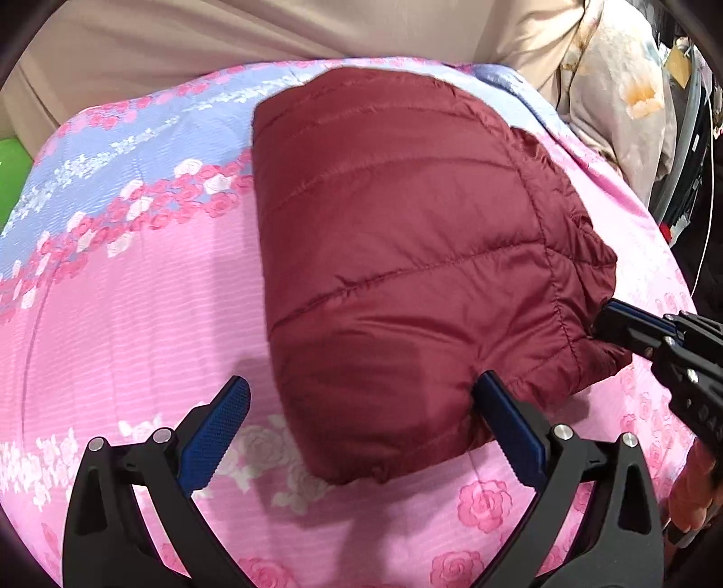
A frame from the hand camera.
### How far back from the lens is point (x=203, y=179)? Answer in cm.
~27.8 centimetres.

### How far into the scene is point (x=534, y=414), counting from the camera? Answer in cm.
~7.3 centimetres.

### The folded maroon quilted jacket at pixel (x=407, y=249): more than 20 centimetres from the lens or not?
No.

